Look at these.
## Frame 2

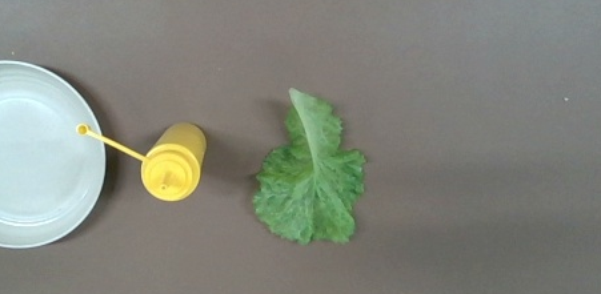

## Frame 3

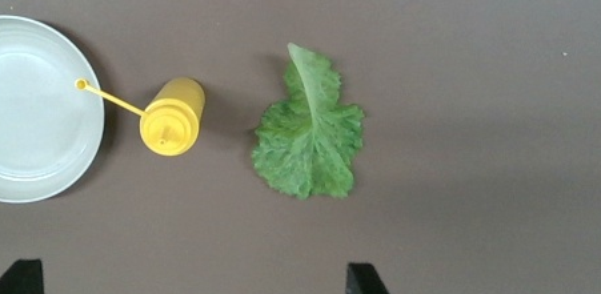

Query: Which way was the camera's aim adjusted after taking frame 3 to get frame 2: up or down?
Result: up
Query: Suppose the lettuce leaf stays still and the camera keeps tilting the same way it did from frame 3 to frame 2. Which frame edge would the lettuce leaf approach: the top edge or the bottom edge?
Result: the bottom edge
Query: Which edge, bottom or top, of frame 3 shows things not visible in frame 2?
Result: bottom
